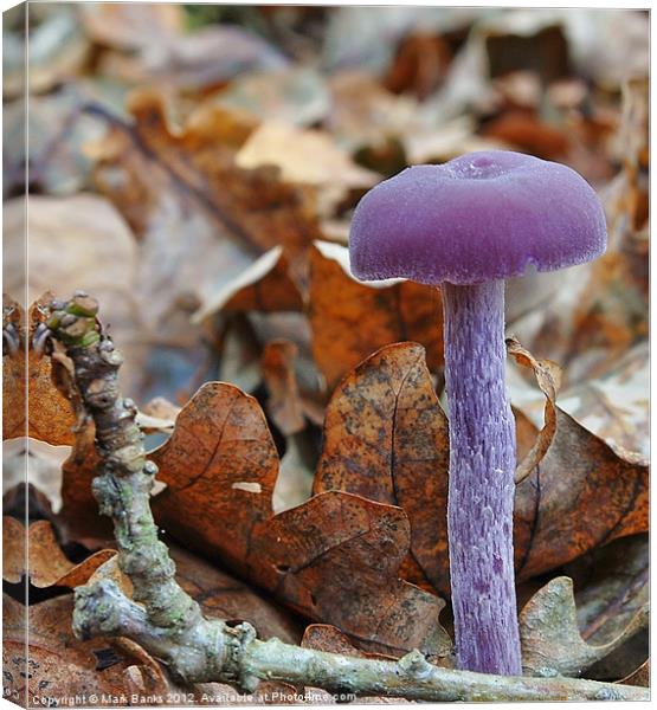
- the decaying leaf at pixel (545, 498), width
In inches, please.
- 1.8 in
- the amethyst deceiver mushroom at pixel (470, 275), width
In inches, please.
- 1.1 in
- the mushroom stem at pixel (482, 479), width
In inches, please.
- 0.3 in
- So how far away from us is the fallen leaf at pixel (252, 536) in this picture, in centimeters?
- 21.9 cm
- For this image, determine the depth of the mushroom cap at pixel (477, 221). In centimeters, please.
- 18.4 cm
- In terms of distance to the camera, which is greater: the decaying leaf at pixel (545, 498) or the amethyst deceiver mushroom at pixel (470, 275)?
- The decaying leaf
